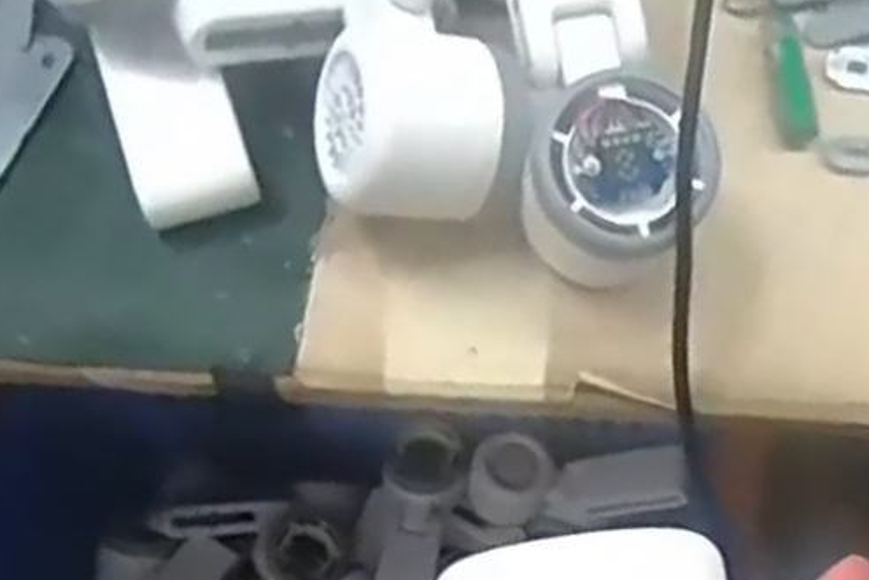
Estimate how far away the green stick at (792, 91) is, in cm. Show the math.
Edge pixels: (777, 16), (800, 150)
Actual size ≈ 4.9 cm
Size in pixels = √((800 − 777)² + (150 − 16)²) = 136 px
Focal length ≈ 1230 px
Depth = focal length × actual size ÷ size in pixels = 1230 × 4.9 ÷ 136 = 44.3 cm
